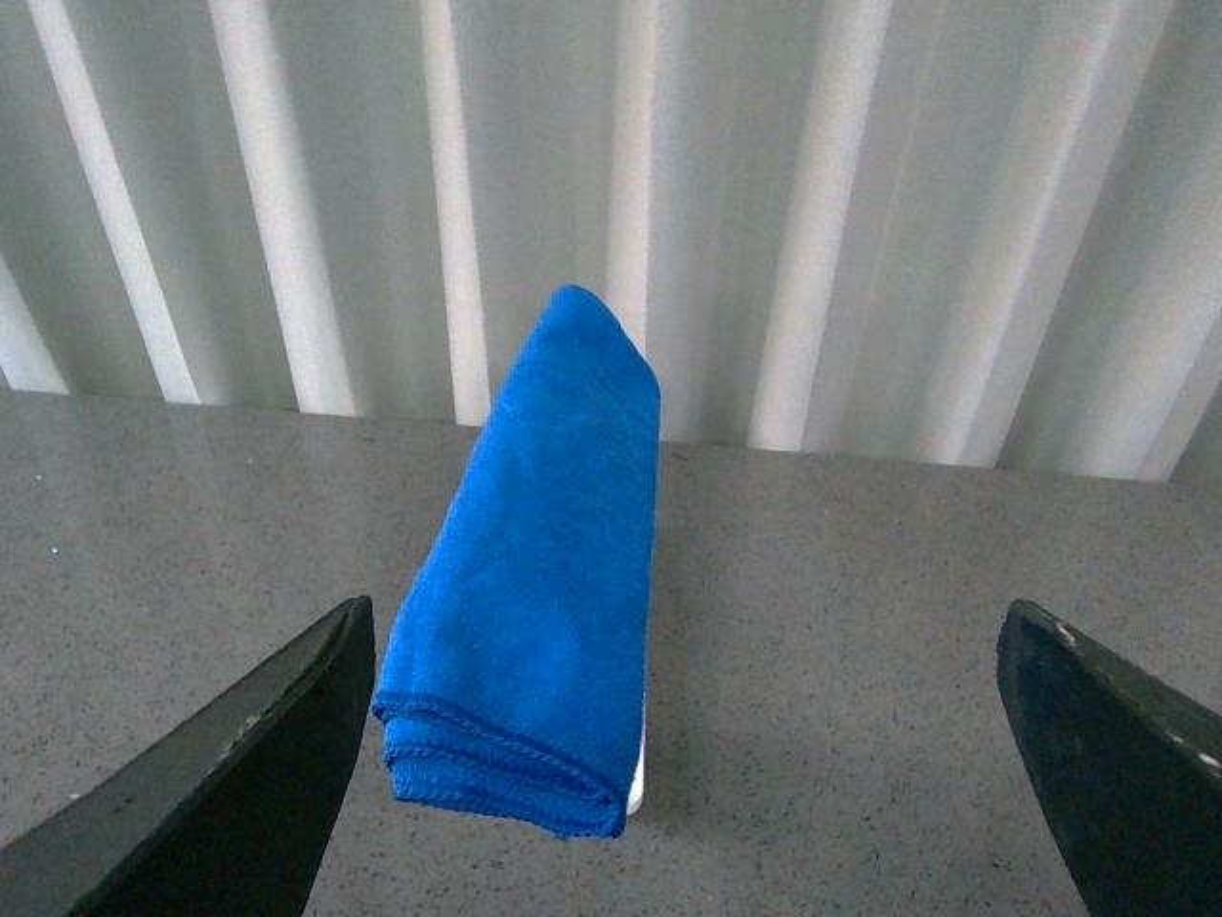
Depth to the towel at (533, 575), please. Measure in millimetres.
The depth is 312 millimetres.
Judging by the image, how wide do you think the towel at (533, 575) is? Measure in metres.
Approximately 0.102 metres.
